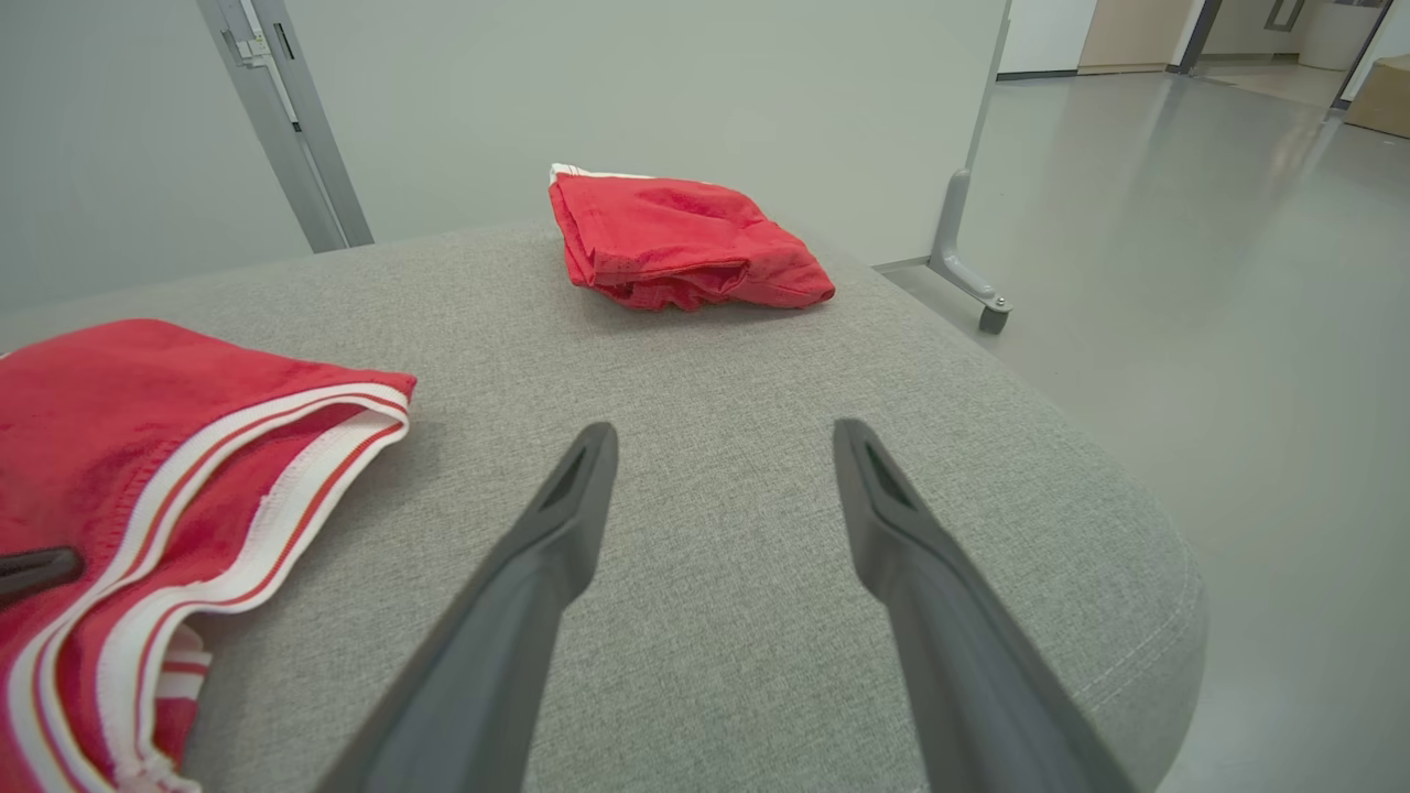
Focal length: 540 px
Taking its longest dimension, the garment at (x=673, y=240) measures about 0.153 meters.
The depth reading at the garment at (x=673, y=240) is 0.303 meters.
